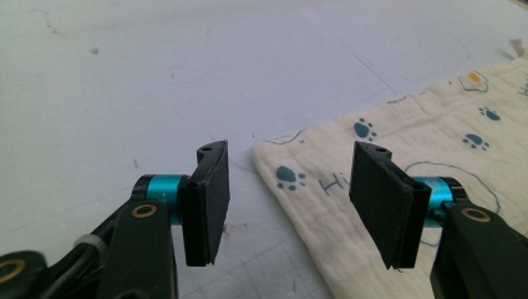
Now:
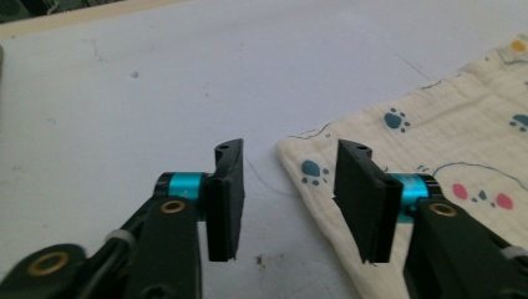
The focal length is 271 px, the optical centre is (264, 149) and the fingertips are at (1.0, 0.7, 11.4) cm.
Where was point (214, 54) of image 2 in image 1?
[181, 39]
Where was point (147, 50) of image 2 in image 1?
[108, 27]
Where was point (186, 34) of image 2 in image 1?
[150, 16]
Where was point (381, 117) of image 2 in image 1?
[351, 126]
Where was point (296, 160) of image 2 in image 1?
[271, 166]
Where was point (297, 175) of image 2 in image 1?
[271, 180]
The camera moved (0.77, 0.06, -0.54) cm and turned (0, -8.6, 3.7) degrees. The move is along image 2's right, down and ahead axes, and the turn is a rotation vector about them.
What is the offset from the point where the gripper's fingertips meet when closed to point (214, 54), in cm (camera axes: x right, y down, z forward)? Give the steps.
In image 1: (181, 39)
Lens distortion: small
With the camera's turn undone = (181, 39) rotated by (0, 8.6, -3.7) degrees = (217, 47)
Parallax in y = 47 − 54 = -7 px, too small to triangulate
Depth by eye ≈ 20.9 cm
Right of the camera = (x − centre x) × depth ÷ focal length = (214 − 264) × 20.9 ÷ 271 = -3.9 cm
Down from the camera = (y − centre y) × depth ÷ focal length = (54 − 149) × 20.9 ÷ 271 = -7.3 cm
From the fingertips = (right, down, depth) − fingertips = (-3.9, -7.3, 20.9) − (1.0, 0.7, 11.4) = (-4.9, -8.0, 9.5) cm
Between the fingers? no
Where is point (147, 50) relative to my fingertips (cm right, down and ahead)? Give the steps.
In image 1: (108, 27)
Lens distortion: small
With the camera's turn undone = (108, 27) rotated by (0, 8.6, -3.7) degrees = (151, 44)
Parallax in y = 44 − 50 = -6 px, too small to triangulate
Depth by eye ≈ 21.2 cm
Right of the camera = (x − centre x) × depth ÷ focal length = (147 − 264) × 21.2 ÷ 271 = -9.2 cm
Down from the camera = (y − centre y) × depth ÷ focal length = (50 − 149) × 21.2 ÷ 271 = -7.7 cm
From the fingertips = (right, down, depth) − fingertips = (-9.2, -7.7, 21.2) − (1.0, 0.7, 11.4) = (-10.2, -8.4, 9.8) cm
Between the fingers? no
